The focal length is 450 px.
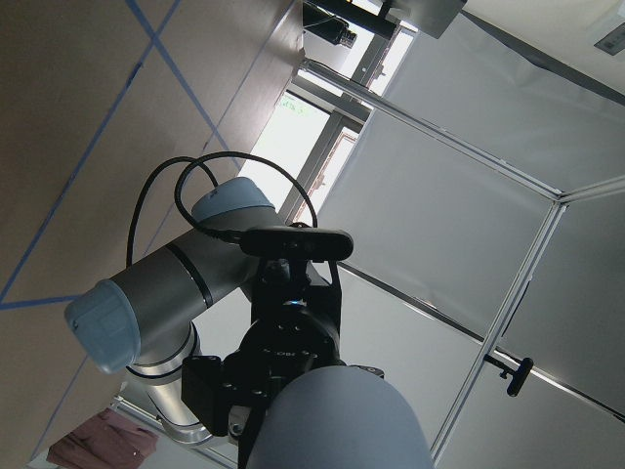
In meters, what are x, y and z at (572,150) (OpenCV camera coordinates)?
(1.610, -0.529, 2.800)

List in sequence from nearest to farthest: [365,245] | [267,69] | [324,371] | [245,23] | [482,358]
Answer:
[324,371] < [245,23] < [267,69] < [482,358] < [365,245]

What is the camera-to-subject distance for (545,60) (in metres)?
2.81

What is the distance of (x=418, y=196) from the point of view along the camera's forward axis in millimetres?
2681

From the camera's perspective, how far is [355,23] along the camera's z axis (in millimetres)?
1129

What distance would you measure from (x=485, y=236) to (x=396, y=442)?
106.76 inches

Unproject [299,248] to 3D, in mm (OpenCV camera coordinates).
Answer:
(-10, 9, 345)

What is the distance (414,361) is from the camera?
262.2 centimetres

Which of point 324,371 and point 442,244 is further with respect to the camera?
point 442,244

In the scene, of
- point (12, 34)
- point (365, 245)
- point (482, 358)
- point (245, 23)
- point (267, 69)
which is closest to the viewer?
point (12, 34)

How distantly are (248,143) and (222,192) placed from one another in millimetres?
876

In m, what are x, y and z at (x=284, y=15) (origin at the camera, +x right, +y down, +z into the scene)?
(-0.064, -0.505, 1.033)

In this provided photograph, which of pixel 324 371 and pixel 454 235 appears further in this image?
pixel 454 235

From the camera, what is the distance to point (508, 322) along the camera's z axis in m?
1.34

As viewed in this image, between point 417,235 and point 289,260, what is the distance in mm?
2408

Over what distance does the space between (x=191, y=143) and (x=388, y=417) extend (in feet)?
2.69

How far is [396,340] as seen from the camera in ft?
8.61

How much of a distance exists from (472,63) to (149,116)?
8.537 ft

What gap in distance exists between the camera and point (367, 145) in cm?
268.4

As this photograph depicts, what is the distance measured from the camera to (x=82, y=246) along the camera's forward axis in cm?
69.8

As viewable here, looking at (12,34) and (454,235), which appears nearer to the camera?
(12,34)

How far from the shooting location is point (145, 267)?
1.384 feet

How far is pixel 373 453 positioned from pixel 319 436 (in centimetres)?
1.9
